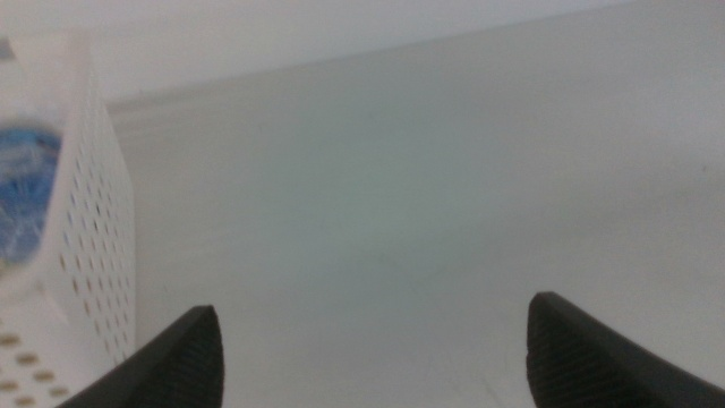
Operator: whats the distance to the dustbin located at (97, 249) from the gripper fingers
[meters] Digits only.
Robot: 0.224
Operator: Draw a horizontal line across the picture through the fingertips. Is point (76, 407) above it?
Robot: no
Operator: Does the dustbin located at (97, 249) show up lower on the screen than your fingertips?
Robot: no
